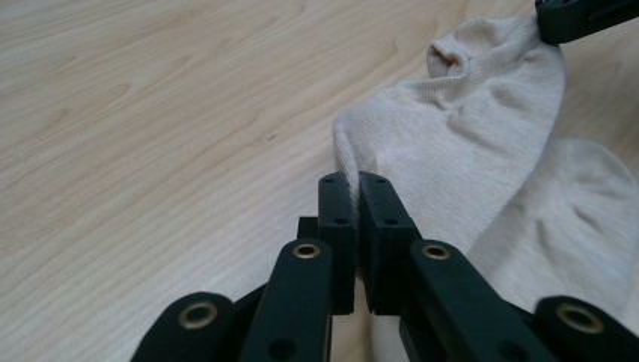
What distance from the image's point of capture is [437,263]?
0.068 meters

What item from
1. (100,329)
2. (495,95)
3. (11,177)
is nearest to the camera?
(100,329)

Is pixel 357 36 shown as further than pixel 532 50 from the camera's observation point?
Yes

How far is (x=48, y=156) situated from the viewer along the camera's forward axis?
19.8 centimetres

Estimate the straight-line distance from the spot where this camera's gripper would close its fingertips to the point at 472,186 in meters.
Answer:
0.052

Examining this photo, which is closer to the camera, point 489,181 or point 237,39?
point 489,181

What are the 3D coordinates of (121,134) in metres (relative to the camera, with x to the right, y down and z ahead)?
(-0.127, -0.030, 0.207)

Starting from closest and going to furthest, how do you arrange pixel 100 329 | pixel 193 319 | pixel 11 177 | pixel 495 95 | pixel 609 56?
1. pixel 193 319
2. pixel 100 329
3. pixel 495 95
4. pixel 11 177
5. pixel 609 56

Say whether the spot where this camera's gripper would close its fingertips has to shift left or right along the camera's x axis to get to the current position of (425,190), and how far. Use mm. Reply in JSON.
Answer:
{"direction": "right", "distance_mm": 32}

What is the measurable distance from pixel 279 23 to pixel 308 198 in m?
0.183

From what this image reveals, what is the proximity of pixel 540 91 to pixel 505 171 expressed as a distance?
0.061 m

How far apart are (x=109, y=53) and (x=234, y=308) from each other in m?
0.283

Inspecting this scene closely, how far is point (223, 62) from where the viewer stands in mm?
251

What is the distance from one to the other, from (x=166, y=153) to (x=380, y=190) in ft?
0.499

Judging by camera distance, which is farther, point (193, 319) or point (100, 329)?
point (100, 329)

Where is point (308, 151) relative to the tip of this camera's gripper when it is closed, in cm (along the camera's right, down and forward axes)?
(-1.6, -2.5, 8.4)

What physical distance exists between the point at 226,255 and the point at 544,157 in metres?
0.177

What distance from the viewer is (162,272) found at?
0.508 ft

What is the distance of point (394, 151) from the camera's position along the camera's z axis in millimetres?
149

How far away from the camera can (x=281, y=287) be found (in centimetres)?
6.1

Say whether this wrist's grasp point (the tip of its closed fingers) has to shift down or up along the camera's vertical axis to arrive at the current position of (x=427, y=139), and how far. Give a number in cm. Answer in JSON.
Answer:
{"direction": "up", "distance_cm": 2.7}

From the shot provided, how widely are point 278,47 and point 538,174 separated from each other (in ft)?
0.665

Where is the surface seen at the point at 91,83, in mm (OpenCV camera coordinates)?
(-168, -72, 238)

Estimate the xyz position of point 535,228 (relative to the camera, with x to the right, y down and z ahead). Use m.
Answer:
(0.105, 0.023, 0.157)

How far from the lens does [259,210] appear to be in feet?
0.571

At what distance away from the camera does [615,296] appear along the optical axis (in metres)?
0.126

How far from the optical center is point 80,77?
24.3cm
